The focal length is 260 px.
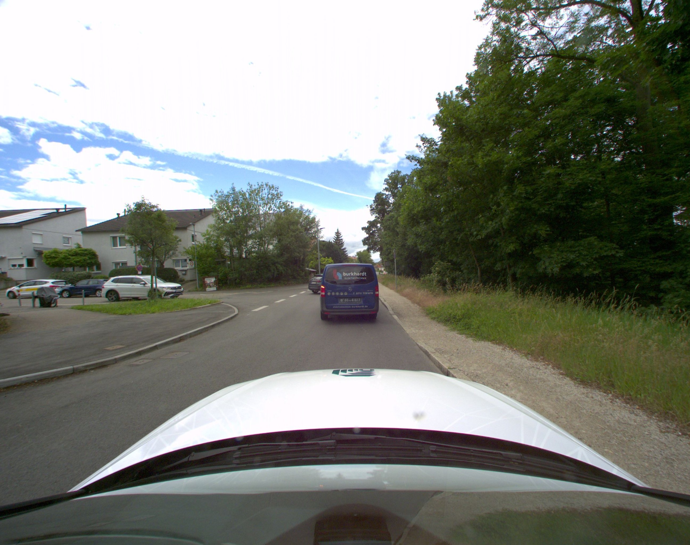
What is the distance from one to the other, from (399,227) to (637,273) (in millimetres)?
18115

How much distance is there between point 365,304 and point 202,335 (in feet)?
14.5

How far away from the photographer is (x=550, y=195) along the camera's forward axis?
9321mm

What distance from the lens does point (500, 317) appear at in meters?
6.04

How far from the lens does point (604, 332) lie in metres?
4.00

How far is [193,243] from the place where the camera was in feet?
95.6

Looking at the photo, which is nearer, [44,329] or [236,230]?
[44,329]

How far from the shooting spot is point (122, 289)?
54.1ft

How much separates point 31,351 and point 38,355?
0.51 metres

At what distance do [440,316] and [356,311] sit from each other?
261 cm

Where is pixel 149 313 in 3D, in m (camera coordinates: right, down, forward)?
(-7.77, 1.64, 10.03)

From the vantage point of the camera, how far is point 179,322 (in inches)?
312

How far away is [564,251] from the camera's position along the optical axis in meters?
8.70

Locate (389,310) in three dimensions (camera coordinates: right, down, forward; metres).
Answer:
(1.56, 1.54, 10.05)

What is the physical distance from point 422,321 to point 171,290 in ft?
54.8

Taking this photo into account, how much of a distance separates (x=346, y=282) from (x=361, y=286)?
454mm

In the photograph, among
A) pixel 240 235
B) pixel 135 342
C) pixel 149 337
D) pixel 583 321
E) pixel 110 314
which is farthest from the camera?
pixel 240 235

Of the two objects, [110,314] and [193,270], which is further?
[193,270]

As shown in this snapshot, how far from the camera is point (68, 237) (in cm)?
3177

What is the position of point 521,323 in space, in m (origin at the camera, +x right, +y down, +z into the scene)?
(3.53, 1.07, 5.30)

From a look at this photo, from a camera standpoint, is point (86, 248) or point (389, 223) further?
point (86, 248)

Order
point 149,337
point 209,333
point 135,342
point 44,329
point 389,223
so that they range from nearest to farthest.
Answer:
1. point 135,342
2. point 149,337
3. point 209,333
4. point 44,329
5. point 389,223

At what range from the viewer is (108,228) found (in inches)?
1092
